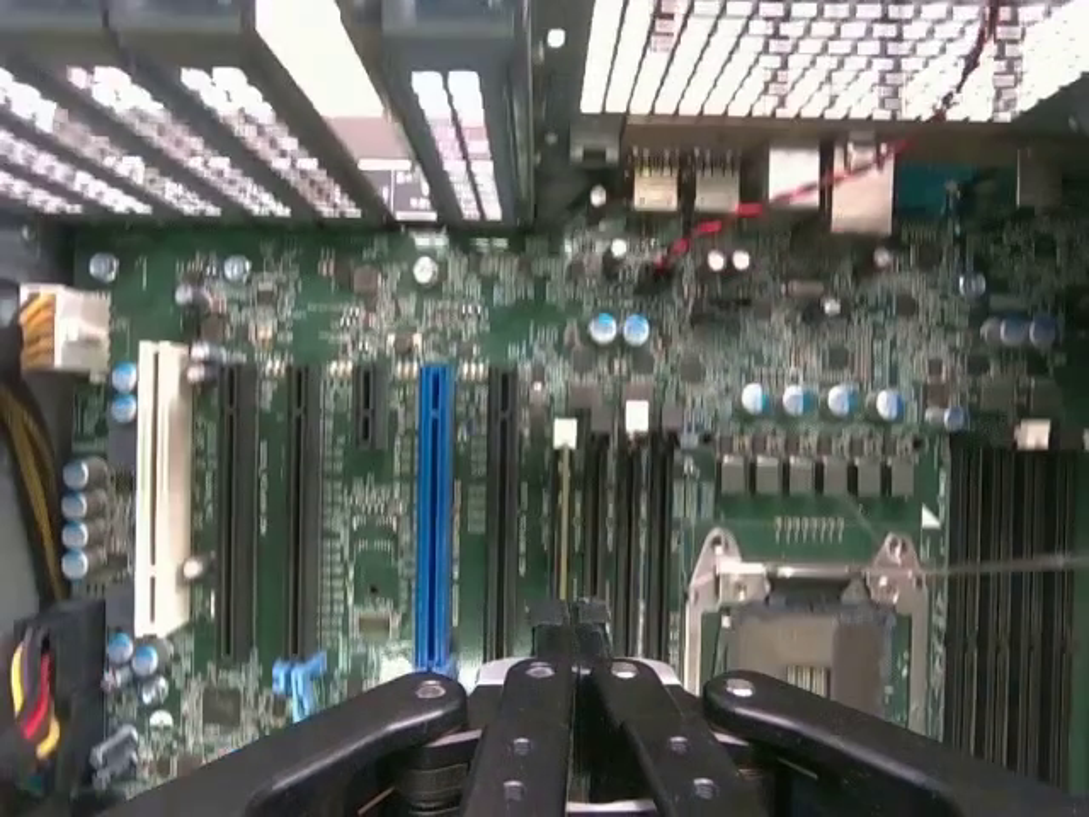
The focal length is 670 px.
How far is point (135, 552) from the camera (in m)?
0.209
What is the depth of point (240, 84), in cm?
11.8
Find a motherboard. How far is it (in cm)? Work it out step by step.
Location: (376, 443)
Endpoints: (109, 510), (949, 491)
Span in the image = sqrt((949 - 109)**2 + (510 - 491)**2) = 840 px
Physical span ~ 26.5 cm
Distance from the camera = focal length * physical span / span in the image = 670 * 26.5 / 840 = 21.1 cm
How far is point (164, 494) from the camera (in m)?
0.197
